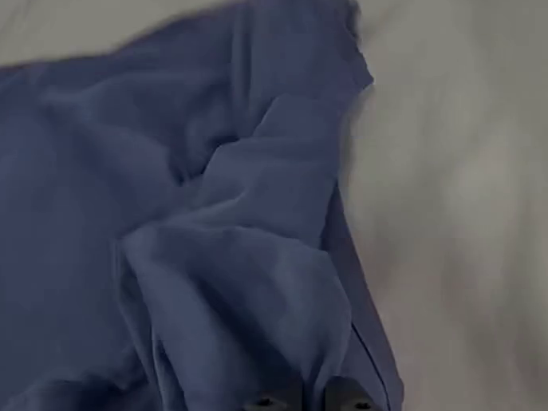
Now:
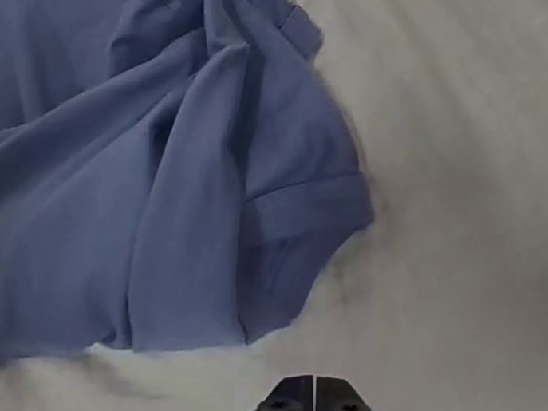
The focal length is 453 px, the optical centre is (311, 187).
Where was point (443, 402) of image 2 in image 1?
out of view
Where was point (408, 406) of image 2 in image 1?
out of view
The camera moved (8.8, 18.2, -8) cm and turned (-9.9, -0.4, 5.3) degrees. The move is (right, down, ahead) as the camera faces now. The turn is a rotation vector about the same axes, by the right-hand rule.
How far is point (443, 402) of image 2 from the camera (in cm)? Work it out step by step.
In image 1: out of view, so can't triangulate
Estimated depth ~ 13.6 cm
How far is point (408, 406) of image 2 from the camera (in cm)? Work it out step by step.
In image 1: out of view, so can't triangulate
Estimated depth ~ 13.8 cm
